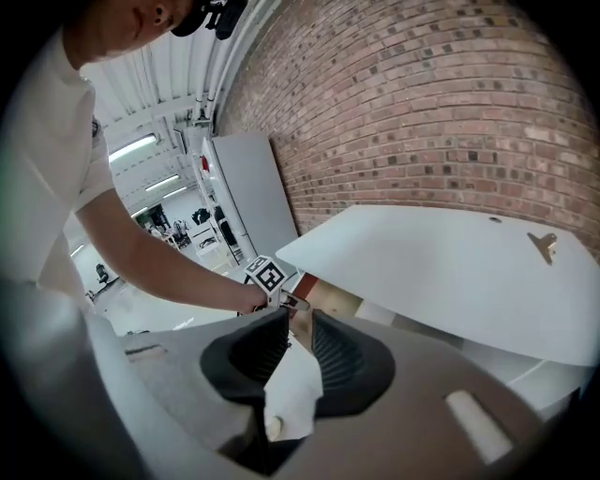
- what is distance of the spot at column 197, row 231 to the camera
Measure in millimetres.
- About 1753 mm
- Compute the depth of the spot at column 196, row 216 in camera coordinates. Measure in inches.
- About 172.6 in
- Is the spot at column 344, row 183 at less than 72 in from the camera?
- Yes
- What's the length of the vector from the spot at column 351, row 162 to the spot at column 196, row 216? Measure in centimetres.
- About 543.4 cm
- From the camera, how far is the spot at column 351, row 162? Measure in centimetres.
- About 77.0 cm
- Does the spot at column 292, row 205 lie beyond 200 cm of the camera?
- No
